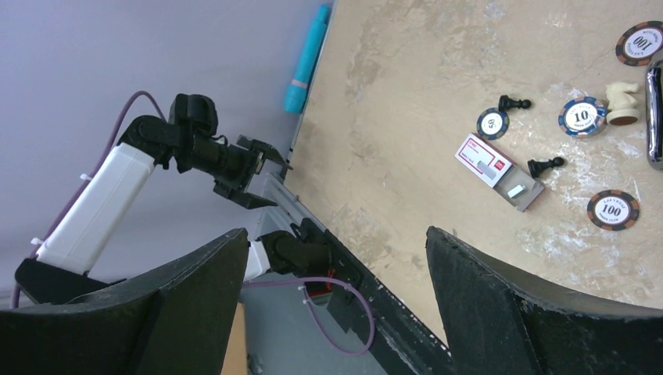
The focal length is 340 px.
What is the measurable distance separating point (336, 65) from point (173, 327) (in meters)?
0.647

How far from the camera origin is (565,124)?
0.345 metres

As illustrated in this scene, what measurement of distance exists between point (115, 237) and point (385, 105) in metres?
0.606

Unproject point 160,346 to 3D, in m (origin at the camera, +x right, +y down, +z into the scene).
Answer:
(-0.042, 0.037, 0.080)

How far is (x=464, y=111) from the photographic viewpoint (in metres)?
0.449

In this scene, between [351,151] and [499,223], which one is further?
[351,151]

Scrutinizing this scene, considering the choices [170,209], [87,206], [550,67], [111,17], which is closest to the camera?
[550,67]

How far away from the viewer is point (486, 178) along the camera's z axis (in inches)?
16.06

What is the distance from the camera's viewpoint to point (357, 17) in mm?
621

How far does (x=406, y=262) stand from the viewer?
1.693 feet

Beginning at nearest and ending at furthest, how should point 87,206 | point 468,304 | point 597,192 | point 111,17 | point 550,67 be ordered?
point 468,304, point 597,192, point 550,67, point 87,206, point 111,17

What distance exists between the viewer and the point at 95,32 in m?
0.533

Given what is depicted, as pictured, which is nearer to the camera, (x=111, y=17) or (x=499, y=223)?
(x=499, y=223)

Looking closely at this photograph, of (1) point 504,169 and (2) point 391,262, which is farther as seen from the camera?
(2) point 391,262

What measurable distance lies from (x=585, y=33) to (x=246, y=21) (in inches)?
21.77

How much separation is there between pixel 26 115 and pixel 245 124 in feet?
1.195

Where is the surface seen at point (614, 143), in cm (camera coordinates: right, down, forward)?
(26.9, -4.7, 32.5)

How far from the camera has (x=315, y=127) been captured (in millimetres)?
711

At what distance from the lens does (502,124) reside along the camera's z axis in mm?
408

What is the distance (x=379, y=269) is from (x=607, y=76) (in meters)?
0.385

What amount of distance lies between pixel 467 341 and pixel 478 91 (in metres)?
0.401

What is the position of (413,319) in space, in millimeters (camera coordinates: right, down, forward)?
(112, 188, 498)

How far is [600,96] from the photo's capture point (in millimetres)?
336
